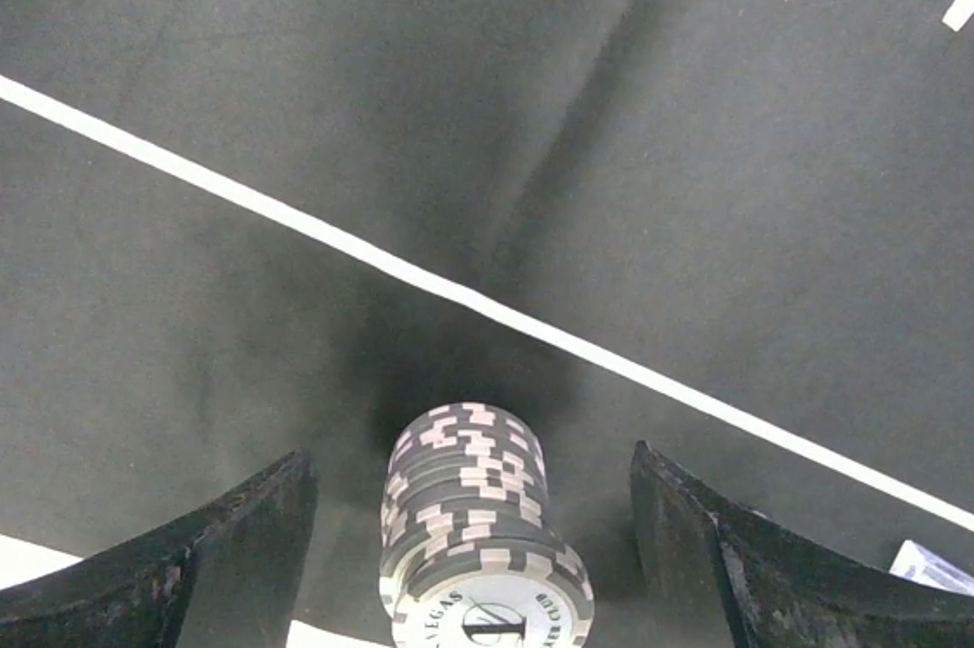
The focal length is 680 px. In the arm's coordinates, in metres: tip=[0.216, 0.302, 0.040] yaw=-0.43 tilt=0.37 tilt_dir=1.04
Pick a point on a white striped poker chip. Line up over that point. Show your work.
White striped poker chip: pixel (501, 614)
Spot straight below the gripper: (472, 465)
Error right in the image ~ 0.004 m
Error up in the image ~ -0.017 m
Image right, in the arm's axes = (cos(yaw), sin(yaw)) = (cos(-0.43), sin(-0.43)) = (0.909, -0.417)
Image up, in the arm's axes = (-sin(yaw), cos(yaw)) = (0.417, 0.909)
Move = error right * image right + error up * image up = 0.004 * (0.909, -0.417) + (-0.017) * (0.417, 0.909) = (-0.003, -0.017) m
Goal = tip + move = (0.216, 0.302) + (-0.003, -0.017) = (0.213, 0.285) m
Length of the move = sqrt((-0.003)**2 + (-0.017)**2) = 0.017 m
Lined up before moving (within 0.02 m)? 0.017 < 0.02, so yes
